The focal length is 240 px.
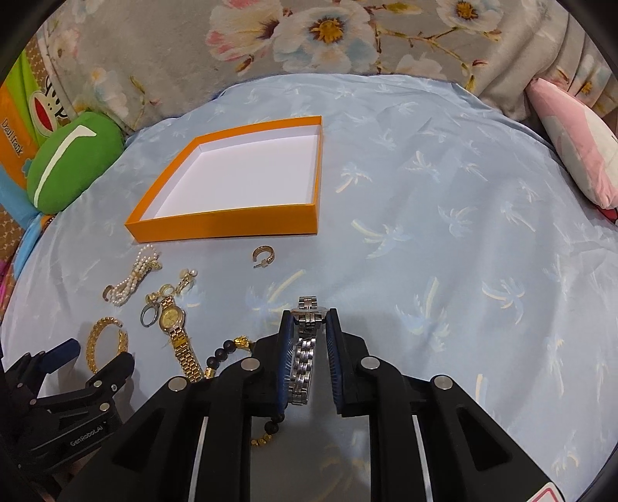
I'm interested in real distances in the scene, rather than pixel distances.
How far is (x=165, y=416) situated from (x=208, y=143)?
0.38 meters

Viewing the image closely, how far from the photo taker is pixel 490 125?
0.33 metres

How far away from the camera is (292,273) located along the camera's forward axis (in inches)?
6.94

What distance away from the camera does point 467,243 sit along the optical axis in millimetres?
174

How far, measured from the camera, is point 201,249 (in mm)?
202

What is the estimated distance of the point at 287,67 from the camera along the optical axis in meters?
0.40

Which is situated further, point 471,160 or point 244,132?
point 244,132

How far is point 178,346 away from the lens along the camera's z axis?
140mm

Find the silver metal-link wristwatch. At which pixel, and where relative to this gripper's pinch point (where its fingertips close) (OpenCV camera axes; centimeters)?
(305, 348), offset (-0.3, 0.7, -1.8)

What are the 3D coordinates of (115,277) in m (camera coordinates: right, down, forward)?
(-0.210, 0.019, 0.193)

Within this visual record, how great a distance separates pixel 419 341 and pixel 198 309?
156 mm

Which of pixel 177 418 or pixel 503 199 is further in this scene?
pixel 503 199

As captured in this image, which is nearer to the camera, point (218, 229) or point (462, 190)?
point (218, 229)

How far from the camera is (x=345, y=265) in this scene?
6.89 inches

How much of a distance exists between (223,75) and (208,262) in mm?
492

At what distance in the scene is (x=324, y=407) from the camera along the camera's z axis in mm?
116

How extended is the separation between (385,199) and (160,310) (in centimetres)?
22.5

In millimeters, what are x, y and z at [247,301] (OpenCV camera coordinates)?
(-45, 29, 164)
